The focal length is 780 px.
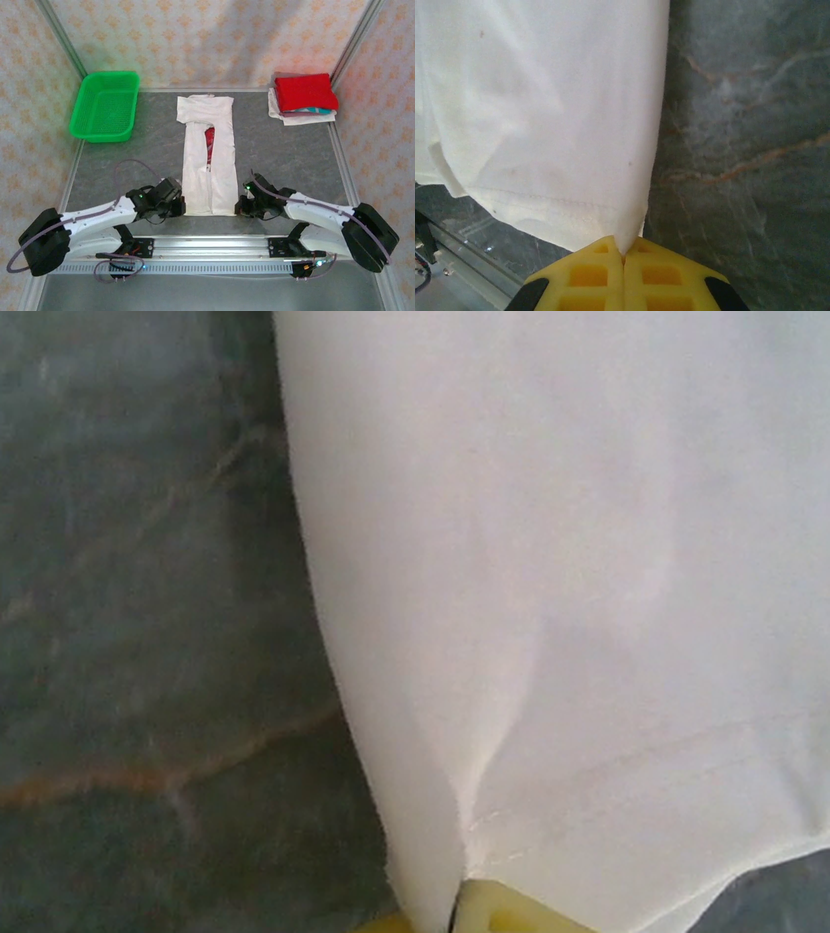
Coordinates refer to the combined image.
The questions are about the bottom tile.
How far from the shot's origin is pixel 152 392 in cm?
8.9

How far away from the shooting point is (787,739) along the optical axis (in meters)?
0.124

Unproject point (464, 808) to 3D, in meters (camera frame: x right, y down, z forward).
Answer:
(0.007, 0.025, 0.101)

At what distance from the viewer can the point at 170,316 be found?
0.291 ft

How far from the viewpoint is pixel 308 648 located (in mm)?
102

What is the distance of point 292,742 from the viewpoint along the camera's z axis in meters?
0.103

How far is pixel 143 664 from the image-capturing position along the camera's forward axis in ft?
0.307

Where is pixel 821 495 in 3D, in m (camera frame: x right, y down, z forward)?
(0.065, -0.020, 0.122)

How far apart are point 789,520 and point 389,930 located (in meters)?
0.087

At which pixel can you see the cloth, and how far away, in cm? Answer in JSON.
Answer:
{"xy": [643, 526], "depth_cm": 11.0}

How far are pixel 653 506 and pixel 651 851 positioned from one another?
5.1 centimetres

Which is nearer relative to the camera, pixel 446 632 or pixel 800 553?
pixel 446 632

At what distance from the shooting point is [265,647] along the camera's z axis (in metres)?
0.099

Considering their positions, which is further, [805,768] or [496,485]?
[805,768]

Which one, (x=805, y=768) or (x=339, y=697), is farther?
(x=805, y=768)

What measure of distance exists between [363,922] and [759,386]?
3.93 inches

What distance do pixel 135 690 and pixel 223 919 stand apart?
0.034 metres

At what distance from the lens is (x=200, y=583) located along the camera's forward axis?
0.095 metres

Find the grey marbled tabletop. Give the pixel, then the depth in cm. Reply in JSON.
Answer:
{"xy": [29, 566], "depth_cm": 8.7}
